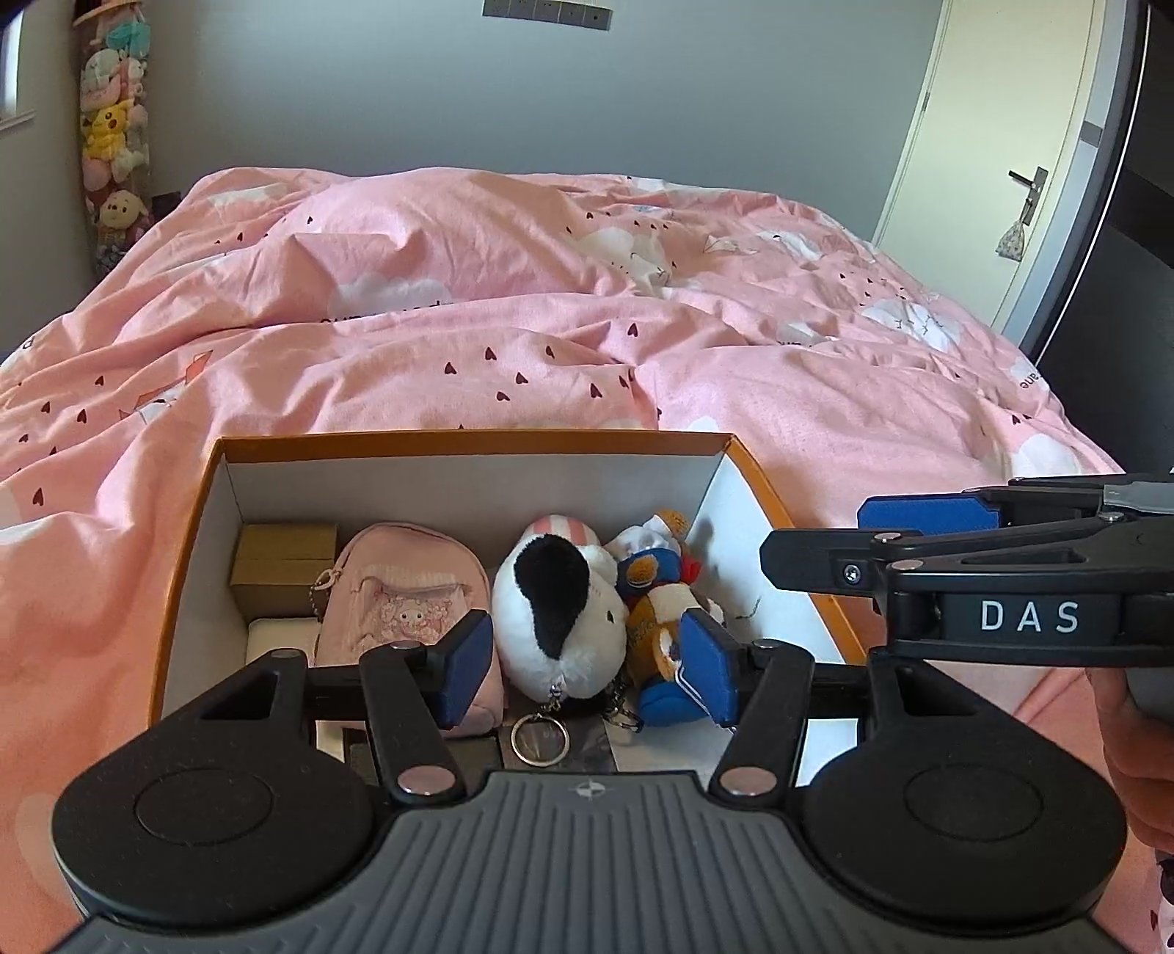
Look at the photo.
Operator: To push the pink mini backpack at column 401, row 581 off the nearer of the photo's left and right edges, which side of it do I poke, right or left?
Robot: Right
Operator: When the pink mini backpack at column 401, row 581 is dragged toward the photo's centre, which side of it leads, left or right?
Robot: Right
